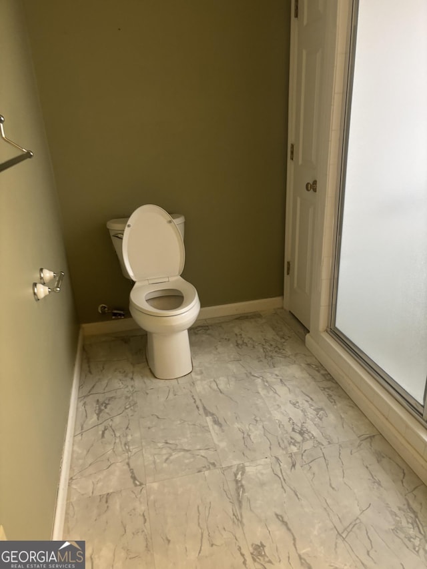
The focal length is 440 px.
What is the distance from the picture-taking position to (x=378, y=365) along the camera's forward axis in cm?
210

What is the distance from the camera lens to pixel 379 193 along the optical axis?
80.0 inches

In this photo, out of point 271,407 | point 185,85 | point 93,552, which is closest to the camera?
point 93,552

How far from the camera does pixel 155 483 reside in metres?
1.77

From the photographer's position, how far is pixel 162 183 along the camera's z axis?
2719 mm

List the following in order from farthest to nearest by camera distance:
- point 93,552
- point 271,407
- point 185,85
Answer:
point 185,85, point 271,407, point 93,552

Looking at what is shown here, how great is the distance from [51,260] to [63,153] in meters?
0.77

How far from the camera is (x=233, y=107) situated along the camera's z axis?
8.75 ft

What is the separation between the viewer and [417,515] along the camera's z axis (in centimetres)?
158

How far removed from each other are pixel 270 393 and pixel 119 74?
196 centimetres

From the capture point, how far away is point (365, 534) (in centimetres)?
152

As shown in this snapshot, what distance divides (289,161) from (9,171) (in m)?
1.80

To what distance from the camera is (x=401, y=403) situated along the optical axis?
1879 millimetres

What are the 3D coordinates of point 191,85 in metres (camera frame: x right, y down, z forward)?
(-0.13, -1.18, 2.57)

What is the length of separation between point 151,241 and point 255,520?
1.57 m

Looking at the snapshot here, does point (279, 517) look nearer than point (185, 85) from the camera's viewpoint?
Yes

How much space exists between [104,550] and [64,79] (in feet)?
7.51

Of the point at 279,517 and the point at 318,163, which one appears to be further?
the point at 318,163

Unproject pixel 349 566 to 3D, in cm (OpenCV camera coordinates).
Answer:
(45, 92, 142)

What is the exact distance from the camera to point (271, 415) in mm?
2121

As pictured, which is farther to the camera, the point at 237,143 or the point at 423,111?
the point at 237,143

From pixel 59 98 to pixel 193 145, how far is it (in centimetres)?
80

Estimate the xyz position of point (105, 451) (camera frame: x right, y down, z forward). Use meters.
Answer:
(-0.49, 0.75, 1.95)
